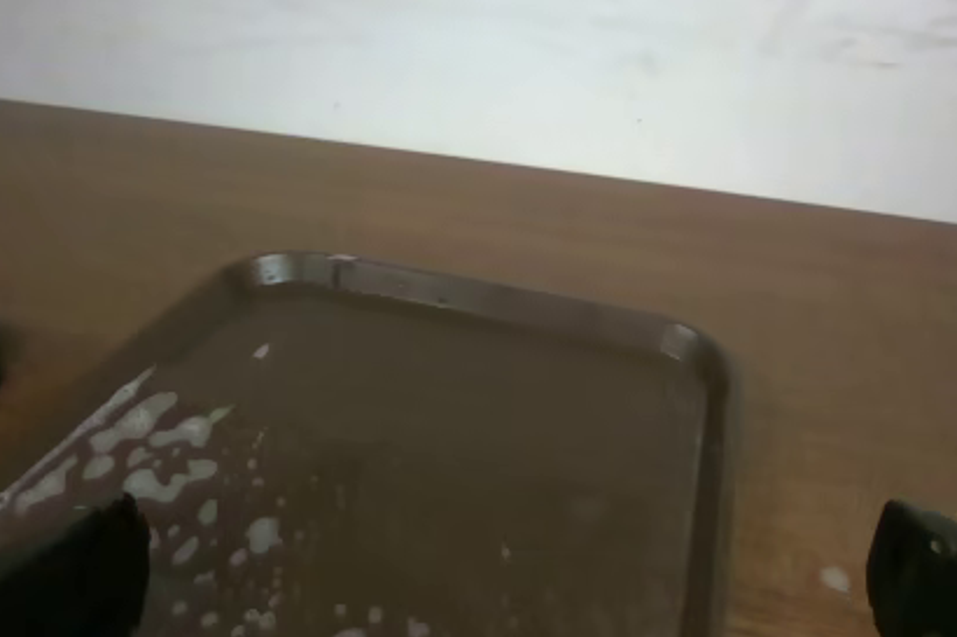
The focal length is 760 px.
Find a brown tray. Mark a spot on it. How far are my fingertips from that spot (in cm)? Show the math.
Where the fingertips would meet: at (502, 534), depth ~ 9.5 cm
Brown tray: at (414, 449), depth ~ 33.4 cm
Forward = object depth - fingertip depth = 33.4 - 9.5 = 23.9 cm
Right of the fingertips ~ -4.0 cm
Down from the fingertips ~ 5.0 cm
Straight-line distance = sqrt(forward**2 + right**2 + down**2) = sqrt(23.9**2 + (-4.0)**2 + 5.0**2) = 24.7 cm
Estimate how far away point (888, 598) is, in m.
0.091
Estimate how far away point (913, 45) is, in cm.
52.5
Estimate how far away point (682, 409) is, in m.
0.367
